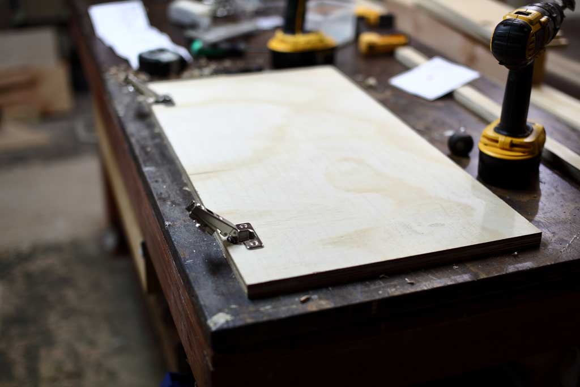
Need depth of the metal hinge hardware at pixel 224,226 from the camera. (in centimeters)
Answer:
112.9
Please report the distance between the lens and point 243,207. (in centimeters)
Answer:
120.5
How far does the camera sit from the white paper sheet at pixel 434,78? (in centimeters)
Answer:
167.3
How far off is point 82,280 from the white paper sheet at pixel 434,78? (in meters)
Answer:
1.059
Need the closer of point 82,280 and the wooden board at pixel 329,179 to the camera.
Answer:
wooden board at pixel 329,179
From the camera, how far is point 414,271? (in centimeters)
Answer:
112.5
